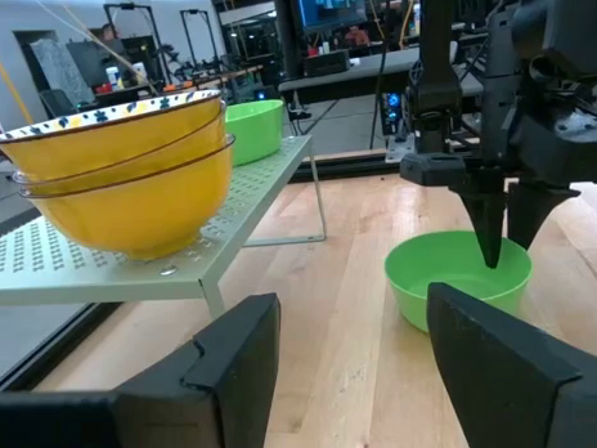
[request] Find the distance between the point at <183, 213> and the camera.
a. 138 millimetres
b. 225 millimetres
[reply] b
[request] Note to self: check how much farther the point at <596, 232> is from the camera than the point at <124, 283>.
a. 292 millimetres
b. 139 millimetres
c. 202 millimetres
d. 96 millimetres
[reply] c
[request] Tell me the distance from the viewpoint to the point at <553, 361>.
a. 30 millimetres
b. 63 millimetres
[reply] b
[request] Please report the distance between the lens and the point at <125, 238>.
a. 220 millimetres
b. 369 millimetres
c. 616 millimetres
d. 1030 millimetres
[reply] a
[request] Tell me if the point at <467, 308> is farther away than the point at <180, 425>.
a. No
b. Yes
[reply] b
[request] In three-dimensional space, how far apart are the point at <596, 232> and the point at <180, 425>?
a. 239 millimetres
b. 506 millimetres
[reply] b
